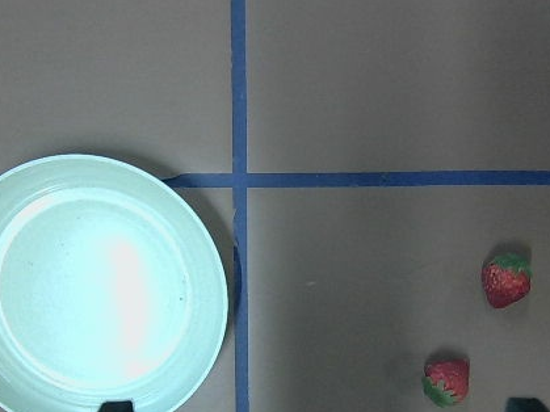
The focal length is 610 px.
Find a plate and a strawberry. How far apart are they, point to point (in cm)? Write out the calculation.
Plate: at (84, 297), depth ≈ 43.5 cm
Strawberry: at (507, 274), depth ≈ 40.4 cm
Offset across the image ≈ 28.8 cm
Depth offset = 43.5 − 40.4 = 3.1 cm
Distance = √(offset across the image² + depth offset²) = √(28.8² + 3.1²) = 29.0 cm
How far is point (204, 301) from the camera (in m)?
0.43
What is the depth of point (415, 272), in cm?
43.3
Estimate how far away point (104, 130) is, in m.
0.42
